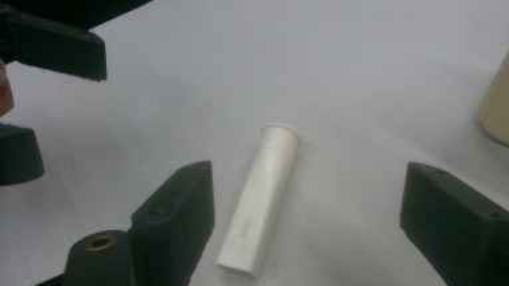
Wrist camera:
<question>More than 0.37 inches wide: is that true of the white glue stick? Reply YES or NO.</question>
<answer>YES.</answer>
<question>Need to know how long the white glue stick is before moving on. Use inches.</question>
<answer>3.5 inches.</answer>
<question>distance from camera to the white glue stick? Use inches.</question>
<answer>5.6 inches.</answer>
